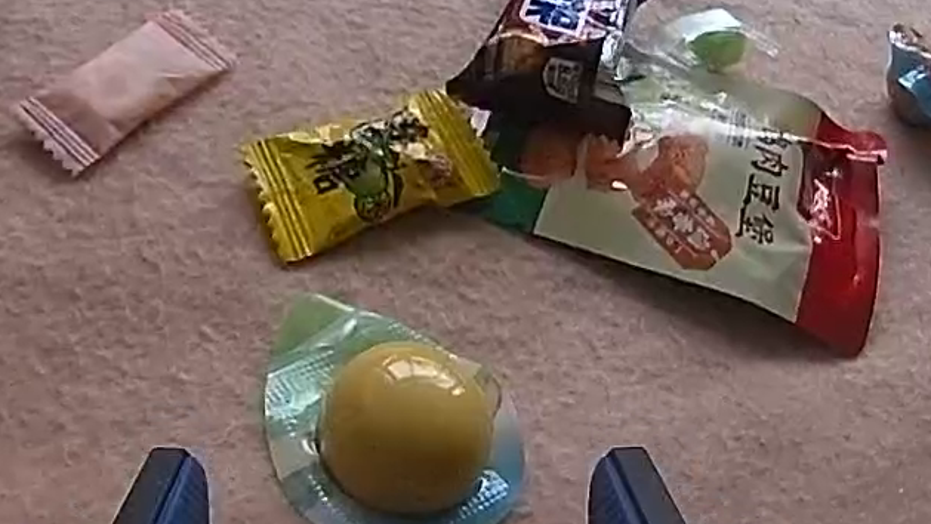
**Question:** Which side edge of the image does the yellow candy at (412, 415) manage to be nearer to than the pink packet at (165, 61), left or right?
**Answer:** right

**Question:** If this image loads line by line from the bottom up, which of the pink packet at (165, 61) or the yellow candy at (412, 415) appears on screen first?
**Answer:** the yellow candy

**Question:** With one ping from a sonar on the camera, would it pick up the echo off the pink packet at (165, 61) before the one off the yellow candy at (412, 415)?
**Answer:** no

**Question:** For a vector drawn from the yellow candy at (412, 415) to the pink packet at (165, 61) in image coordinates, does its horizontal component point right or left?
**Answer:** left

